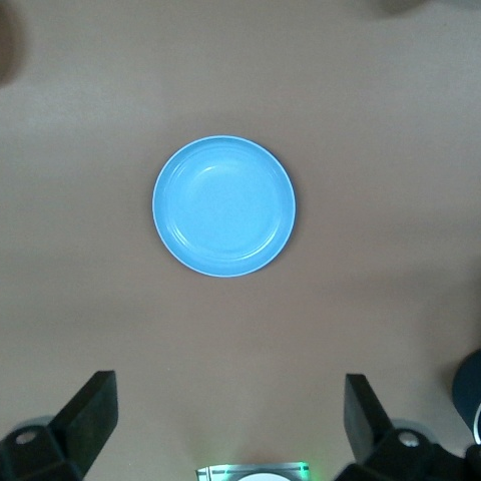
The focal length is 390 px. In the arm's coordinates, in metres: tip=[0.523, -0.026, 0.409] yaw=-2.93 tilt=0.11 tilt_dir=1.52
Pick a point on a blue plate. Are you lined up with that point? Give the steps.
Blue plate: at (222, 195)
Where the gripper would land: (257, 222)
Gap right in the picture ≈ -0.048 m
Gap up in the picture ≈ 0.039 m
Picture right, in the arm's axes = (cos(yaw), sin(yaw)) = (cos(-2.93), sin(-2.93)) = (-0.978, -0.210)
Picture up, in the arm's axes = (-sin(yaw), cos(yaw)) = (0.210, -0.978)
Move = gap right · picture right + gap up · picture up = -0.048 · (-0.978, -0.210) + 0.039 · (0.210, -0.978) = (0.055, -0.028) m
Target = tip + move = (0.523, -0.026) + (0.055, -0.028) = (0.578, -0.054) m
Distance to move = √(0.055² + (-0.028)²) = 0.062 m
Lined up (within 0.02 m)? 0.062 ≥ 0.02, so no
